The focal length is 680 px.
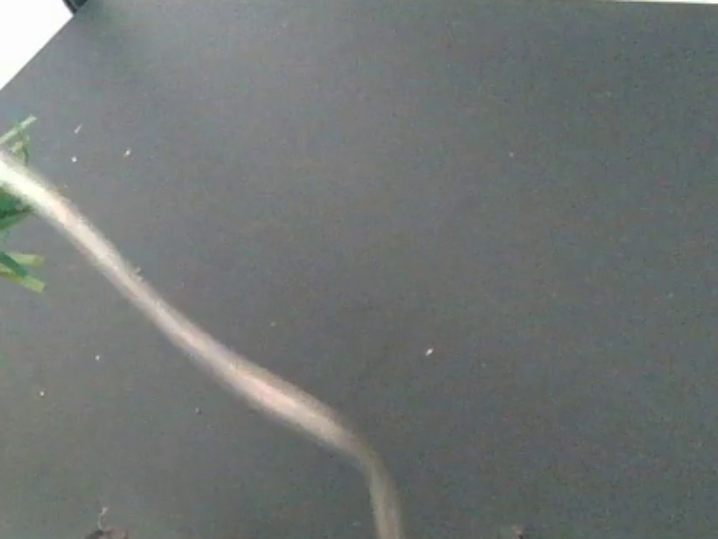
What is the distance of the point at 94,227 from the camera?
45.7 centimetres

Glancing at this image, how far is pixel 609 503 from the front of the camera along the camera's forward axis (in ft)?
0.771

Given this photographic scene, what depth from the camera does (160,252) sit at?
0.412m

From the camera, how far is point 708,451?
235 mm

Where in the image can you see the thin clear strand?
(198, 352)

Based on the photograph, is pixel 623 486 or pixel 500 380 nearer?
pixel 623 486

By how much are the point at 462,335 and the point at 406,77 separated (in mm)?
189

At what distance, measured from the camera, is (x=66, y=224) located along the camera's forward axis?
1.550ft

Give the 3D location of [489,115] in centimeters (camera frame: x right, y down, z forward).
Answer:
(6.8, -8.0, 37.2)

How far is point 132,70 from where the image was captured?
1.888 ft

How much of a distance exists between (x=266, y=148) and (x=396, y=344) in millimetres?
183

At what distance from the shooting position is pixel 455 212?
34.1cm

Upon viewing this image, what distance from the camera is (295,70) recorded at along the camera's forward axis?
473 millimetres

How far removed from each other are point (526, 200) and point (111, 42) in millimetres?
463

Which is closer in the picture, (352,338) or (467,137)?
(352,338)

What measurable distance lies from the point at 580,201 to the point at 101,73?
1.491 ft

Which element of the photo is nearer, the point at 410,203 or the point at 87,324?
the point at 410,203

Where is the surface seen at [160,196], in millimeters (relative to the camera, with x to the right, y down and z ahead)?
(-132, -48, 447)
